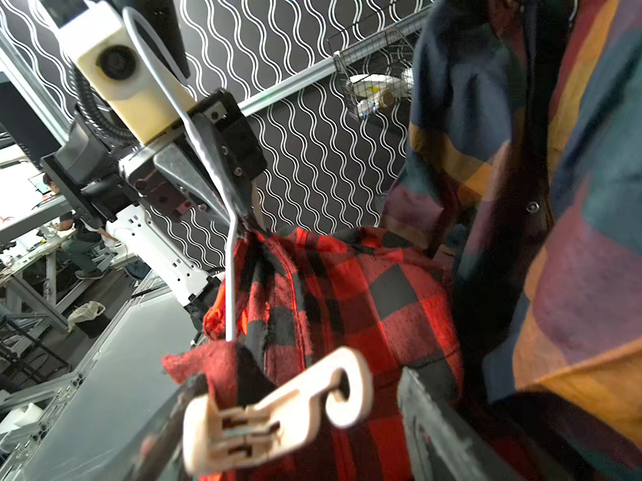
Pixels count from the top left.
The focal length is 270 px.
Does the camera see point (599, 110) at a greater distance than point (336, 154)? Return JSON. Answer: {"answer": false}
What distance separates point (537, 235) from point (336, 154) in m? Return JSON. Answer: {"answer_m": 0.493}
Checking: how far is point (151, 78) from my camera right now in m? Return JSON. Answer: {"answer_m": 0.153}
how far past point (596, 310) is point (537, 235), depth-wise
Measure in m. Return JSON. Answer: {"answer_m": 0.205}
